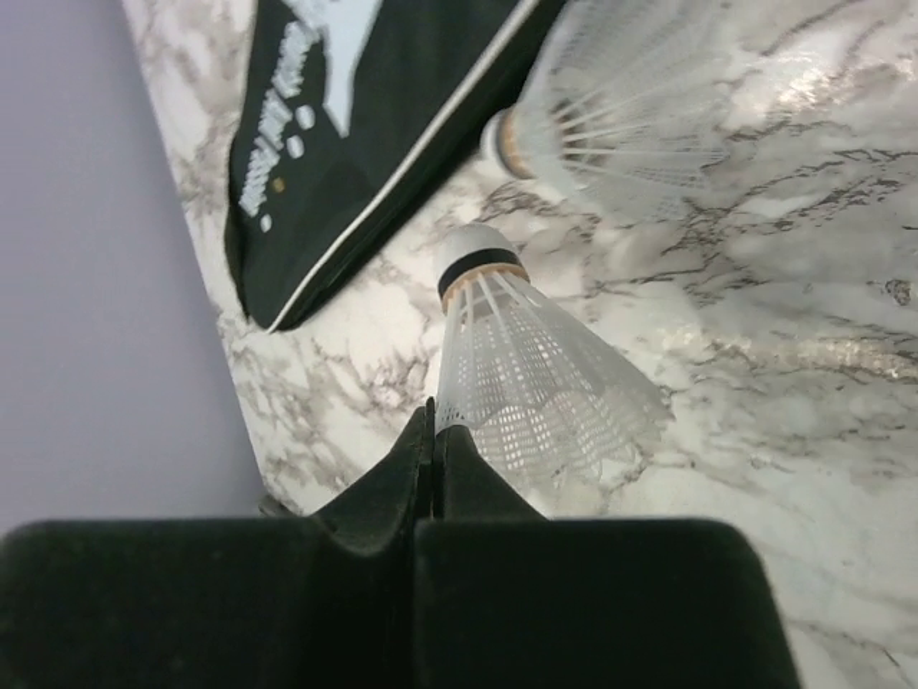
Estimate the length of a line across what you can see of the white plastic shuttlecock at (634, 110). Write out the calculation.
Physical size ~ 6.7 cm
Opposite edges: (508, 110), (719, 110)
Size in pixels = 719 - 508 = 211 px
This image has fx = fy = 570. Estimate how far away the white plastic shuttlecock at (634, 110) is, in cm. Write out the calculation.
Distance from the camera = focal length * physical size / size in pixels = 570 * 6.7 / 211 = 18.1 cm
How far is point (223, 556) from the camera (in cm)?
3.3
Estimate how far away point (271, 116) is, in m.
0.333
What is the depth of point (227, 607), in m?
0.031
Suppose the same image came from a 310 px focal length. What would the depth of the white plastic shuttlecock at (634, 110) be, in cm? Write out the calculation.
Distance from the camera = focal length * physical size / size in pixels = 310 * 6.7 / 211 = 9.8 cm
